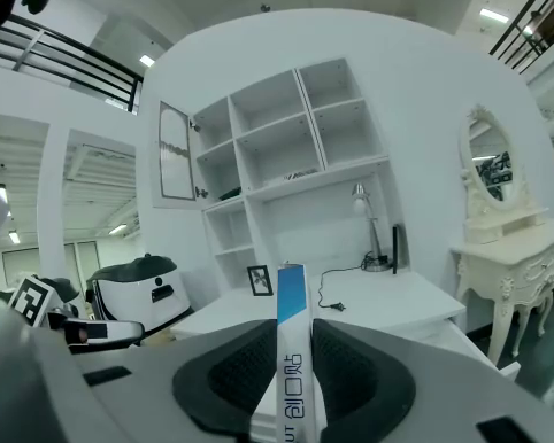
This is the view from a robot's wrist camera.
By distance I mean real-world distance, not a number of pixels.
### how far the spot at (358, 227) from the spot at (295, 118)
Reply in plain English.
roughly 65.4 cm

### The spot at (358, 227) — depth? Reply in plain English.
It's roughly 89.2 cm from the lens.

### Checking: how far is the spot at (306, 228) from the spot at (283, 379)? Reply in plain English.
About 92.6 cm, straight-line.

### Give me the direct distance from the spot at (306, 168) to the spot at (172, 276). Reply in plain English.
110.1 cm

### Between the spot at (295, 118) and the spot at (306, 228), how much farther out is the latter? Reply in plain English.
Around 20.6 cm deeper.

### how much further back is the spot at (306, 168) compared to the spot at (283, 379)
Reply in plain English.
by 89.7 cm

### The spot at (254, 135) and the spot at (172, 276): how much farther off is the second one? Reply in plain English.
Close to 18.1 cm.

